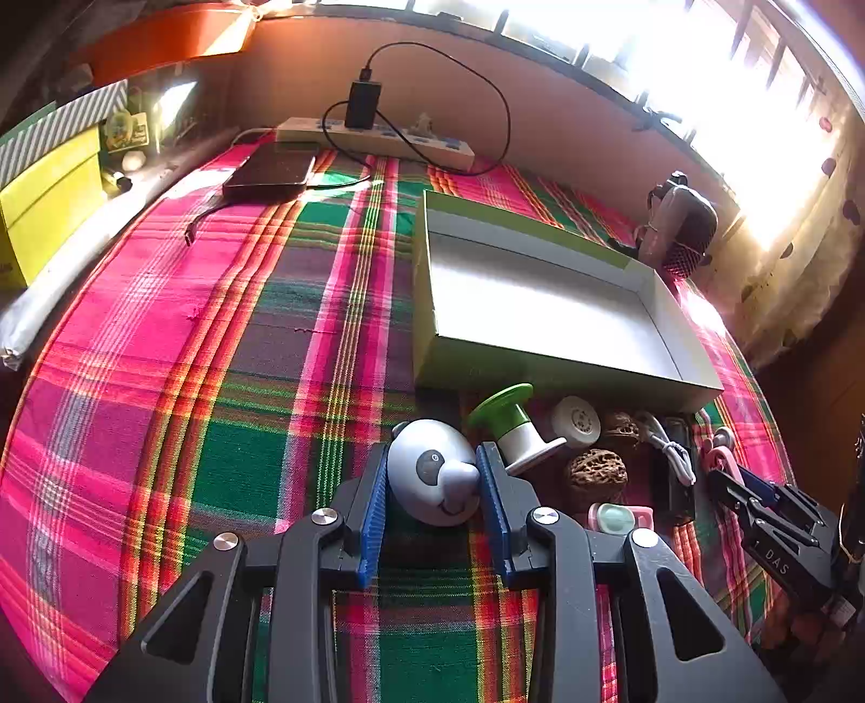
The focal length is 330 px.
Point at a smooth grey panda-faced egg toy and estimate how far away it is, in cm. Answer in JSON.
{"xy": [433, 469], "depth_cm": 10.8}
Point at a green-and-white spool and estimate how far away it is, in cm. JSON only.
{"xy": [510, 427], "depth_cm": 12.9}
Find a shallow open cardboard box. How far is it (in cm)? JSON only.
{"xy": [541, 303], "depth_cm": 22.6}
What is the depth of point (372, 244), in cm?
21.5
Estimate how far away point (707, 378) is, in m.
0.20
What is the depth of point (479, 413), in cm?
13.0
